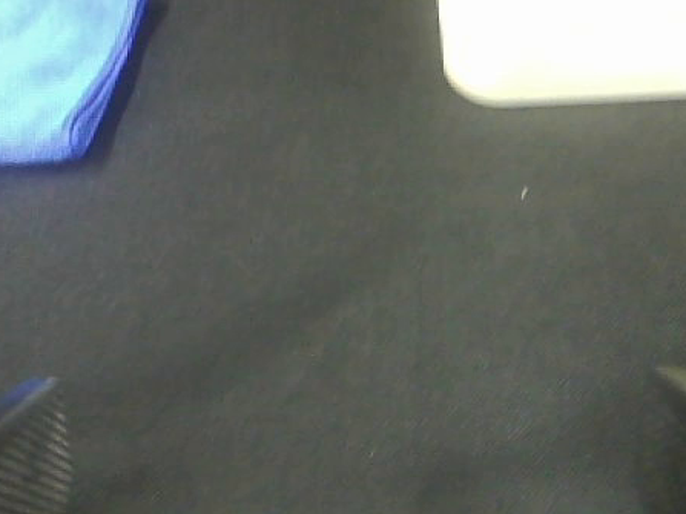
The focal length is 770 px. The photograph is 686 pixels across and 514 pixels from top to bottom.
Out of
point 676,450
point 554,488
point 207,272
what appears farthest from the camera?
point 207,272

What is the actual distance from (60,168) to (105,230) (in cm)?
5.1

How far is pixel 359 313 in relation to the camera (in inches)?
14.62

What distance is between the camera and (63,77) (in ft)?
1.404

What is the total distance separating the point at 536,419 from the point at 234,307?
15.0 centimetres

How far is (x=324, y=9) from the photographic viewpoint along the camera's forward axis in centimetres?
46.9

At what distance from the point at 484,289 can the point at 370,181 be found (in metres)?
0.084

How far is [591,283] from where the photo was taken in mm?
372

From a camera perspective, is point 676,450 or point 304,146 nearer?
point 676,450

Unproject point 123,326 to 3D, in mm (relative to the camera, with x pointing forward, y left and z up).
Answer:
(375, 106, -33)

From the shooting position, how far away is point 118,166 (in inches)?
16.52

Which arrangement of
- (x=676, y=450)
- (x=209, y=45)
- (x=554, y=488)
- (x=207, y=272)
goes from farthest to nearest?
(x=209, y=45) > (x=207, y=272) > (x=554, y=488) > (x=676, y=450)

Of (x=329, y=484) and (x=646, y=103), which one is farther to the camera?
(x=646, y=103)

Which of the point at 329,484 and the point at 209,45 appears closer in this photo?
the point at 329,484

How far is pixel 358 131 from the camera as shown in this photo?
0.423m

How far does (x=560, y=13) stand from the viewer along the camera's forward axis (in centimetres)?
36.0

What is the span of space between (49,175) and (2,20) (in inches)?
4.15

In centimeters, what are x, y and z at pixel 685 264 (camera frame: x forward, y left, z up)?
(37.5, -16.6, -0.4)

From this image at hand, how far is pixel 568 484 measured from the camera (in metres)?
0.330

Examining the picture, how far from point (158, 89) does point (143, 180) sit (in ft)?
0.207

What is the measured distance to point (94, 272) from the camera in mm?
389

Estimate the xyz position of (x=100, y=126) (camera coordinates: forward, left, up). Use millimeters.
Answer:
(433, 137, 74)

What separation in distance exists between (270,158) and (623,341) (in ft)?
0.663
